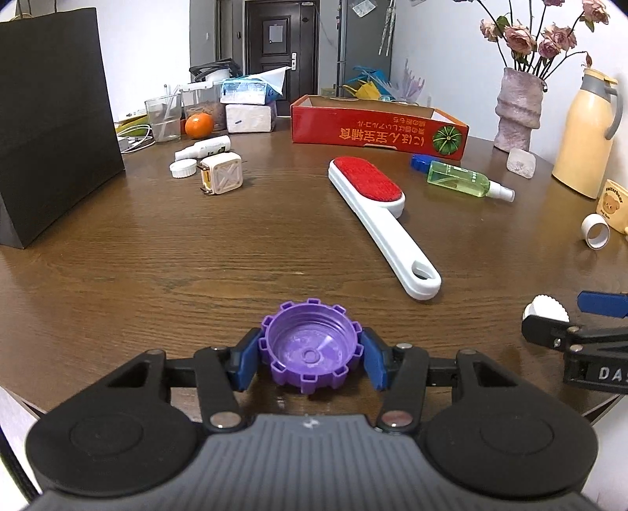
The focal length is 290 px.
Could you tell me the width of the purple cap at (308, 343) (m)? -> 0.048 metres
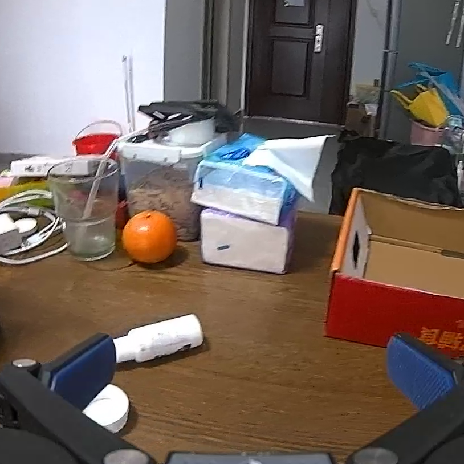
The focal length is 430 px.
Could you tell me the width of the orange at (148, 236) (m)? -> 0.062 metres
